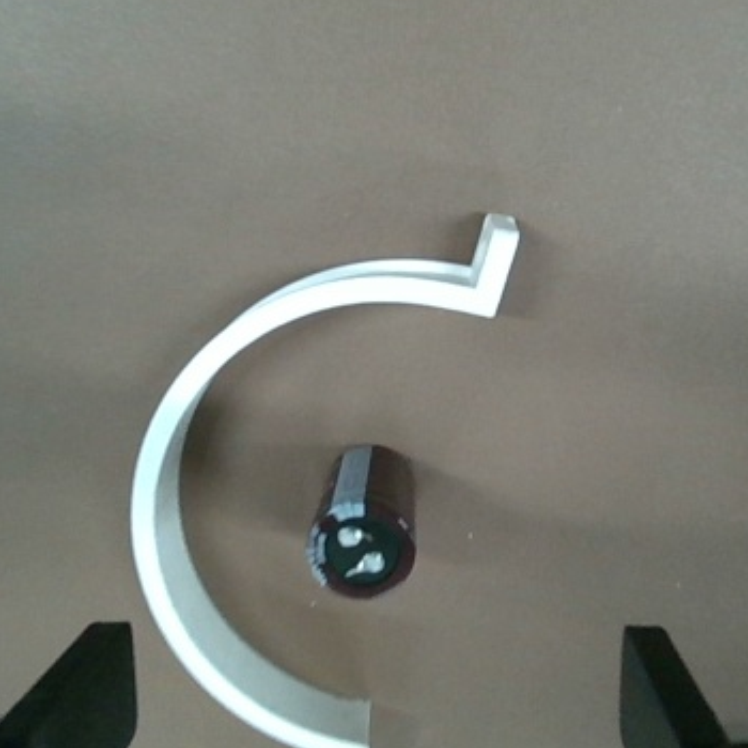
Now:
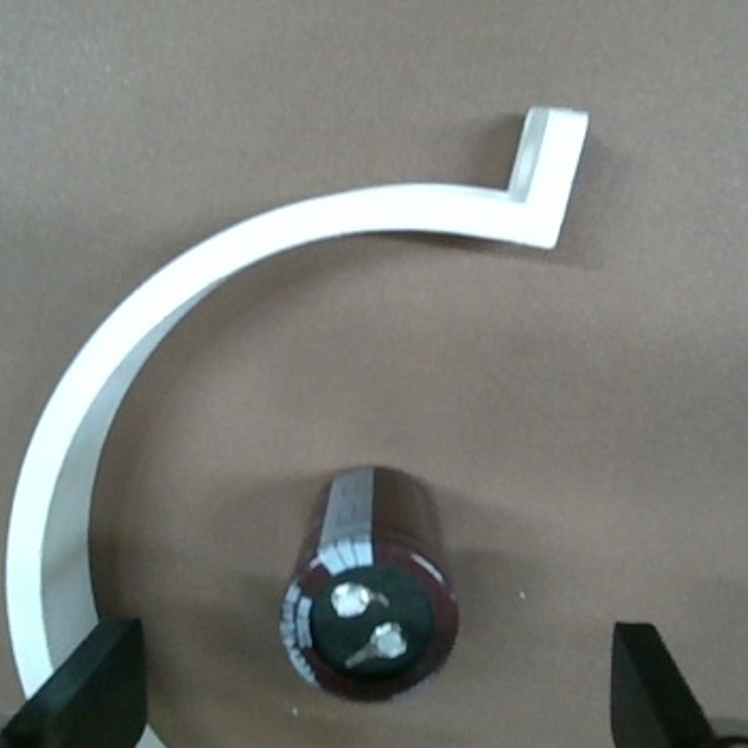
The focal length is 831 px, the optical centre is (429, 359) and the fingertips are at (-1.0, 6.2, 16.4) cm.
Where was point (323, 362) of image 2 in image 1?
[340, 374]
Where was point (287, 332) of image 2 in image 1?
[315, 354]
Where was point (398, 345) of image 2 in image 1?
[391, 366]
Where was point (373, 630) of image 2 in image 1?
[363, 555]
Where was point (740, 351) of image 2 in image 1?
[632, 380]
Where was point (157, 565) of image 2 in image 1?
[224, 501]
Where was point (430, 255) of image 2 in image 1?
[415, 310]
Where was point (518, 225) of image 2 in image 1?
[470, 303]
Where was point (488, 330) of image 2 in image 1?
[454, 359]
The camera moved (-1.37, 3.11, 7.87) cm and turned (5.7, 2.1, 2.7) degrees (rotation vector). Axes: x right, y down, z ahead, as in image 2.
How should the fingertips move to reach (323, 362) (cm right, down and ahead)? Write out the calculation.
In image 1: (340, 374)
Lens distortion: small
With the camera's turn undone = (340, 374) rotated by (-5.7, -2.1, -2.7) degrees = (311, 462)
Parallax in y = 462 - 362 = 100 px
Pixels from centre = 462 - 359 = 103 px
Depth = (focal length × move down - pixels from centre × move ahead) / parallax = (831 × 3.11 - 103 × 7.87) / 100 = (2584.41 - 810.61) / 100 = 1773.8 / 100 = 17.7 cm
Right of the camera = (x - centre x) × depth / focal length = (323 - 429) × 17.7 / 831 = -2.3 cm
Down from the camera = (y - centre y) × depth / focal length = (362 - 359) × 17.7 / 831 = 0.1 cm
From the fingertips = (right, down, depth) - fingertips = (-2.3, 0.1, 17.7) - (-1.0, 6.2, 16.4) = (-1.3, -6.1, 1.3) cm
Is that point where the fingertips would close? no
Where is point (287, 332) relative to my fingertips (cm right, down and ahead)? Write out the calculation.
In image 1: (315, 354)
Lens distortion: small
With the camera's turn undone = (315, 354) rotated by (-5.7, -2.1, -2.7) degrees = (285, 443)
Parallax in y = 443 - 332 = 111 px
Pixels from centre = 443 - 359 = 84 px
Depth = (focal length × move down - pixels from centre × move ahead) / parallax = (831 × 3.11 - 84 × 7.87) / 111 = (2584.41 - 661.08) / 111 = 1923.33 / 111 = 17.3 cm
Right of the camera = (x - centre x) × depth / focal length = (287 - 429) × 17.3 / 831 = -3.0 cm
Down from the camera = (y - centre y) × depth / focal length = (332 - 359) × 17.3 / 831 = -0.6 cm
From the fingertips = (right, down, depth) - fingertips = (-3.0, -0.6, 17.3) - (-1.0, 6.2, 16.4) = (-2.0, -6.8, 0.9) cm
Is that point where the fingertips would close? no
